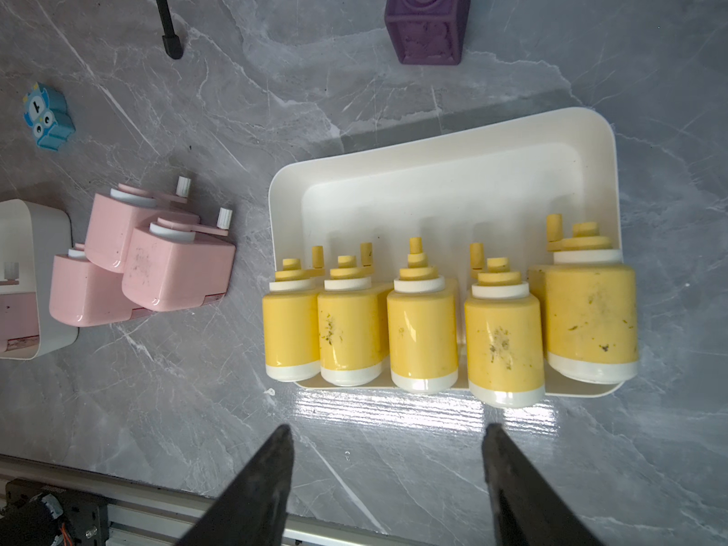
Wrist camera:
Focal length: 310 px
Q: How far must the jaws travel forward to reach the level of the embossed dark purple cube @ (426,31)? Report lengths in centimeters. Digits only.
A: 22.4
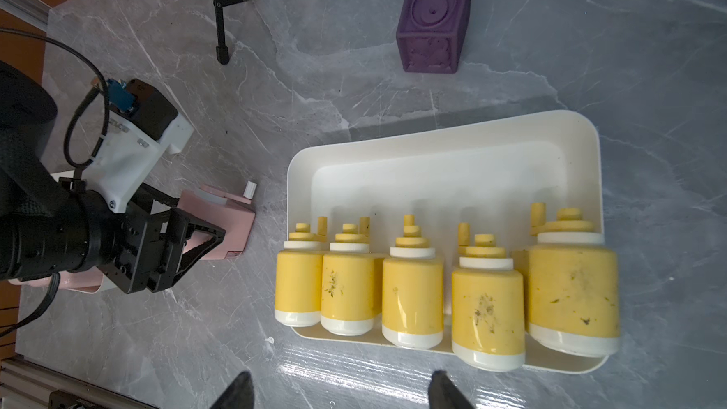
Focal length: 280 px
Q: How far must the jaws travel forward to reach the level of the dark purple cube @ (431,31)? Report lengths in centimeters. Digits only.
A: 23.0
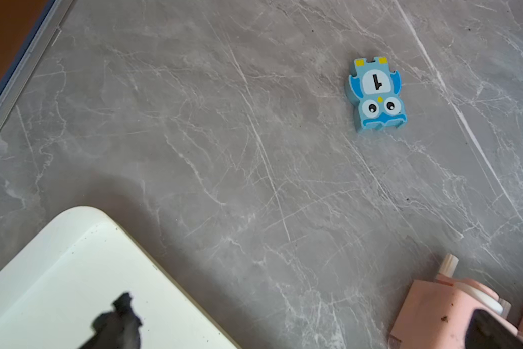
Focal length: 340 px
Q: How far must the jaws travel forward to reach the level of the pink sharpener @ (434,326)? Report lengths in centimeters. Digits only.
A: 9.3
